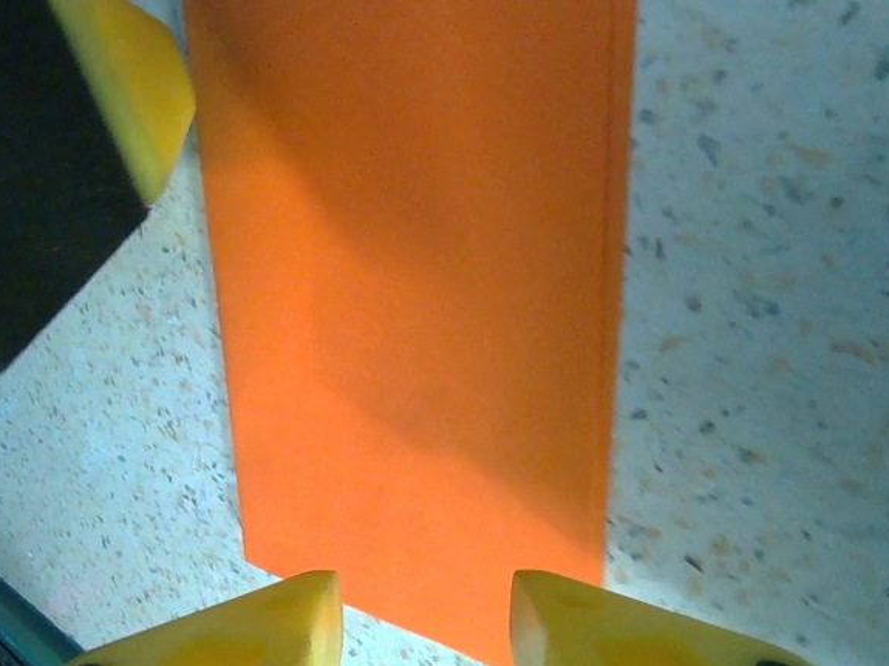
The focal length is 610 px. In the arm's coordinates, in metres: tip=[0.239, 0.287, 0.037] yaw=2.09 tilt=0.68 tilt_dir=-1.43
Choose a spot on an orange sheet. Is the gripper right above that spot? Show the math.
Orange sheet: pixel (416, 161)
Where the gripper would land: (510, 534)
Error right in the picture ≈ -0.019 m
Error up in the picture ≈ 0.067 m
Picture right, in the arm's axes = (cos(yaw), sin(yaw)) = (cos(2.09), sin(2.09)) = (-0.496, 0.868)
Picture up, in the arm's axes = (-sin(yaw), cos(yaw)) = (-0.868, -0.496)
Move = error right · picture right + error up · picture up = -0.019 · (-0.496, 0.868) + 0.067 · (-0.868, -0.496) = (-0.049, -0.050) m
Goal = tip + move = (0.239, 0.287) + (-0.049, -0.050) = (0.190, 0.237) m
Length of the move = √((-0.049)² + (-0.050)²) = 0.070 m
Lined up (within 0.02 m)? 0.070 ≥ 0.02, so no
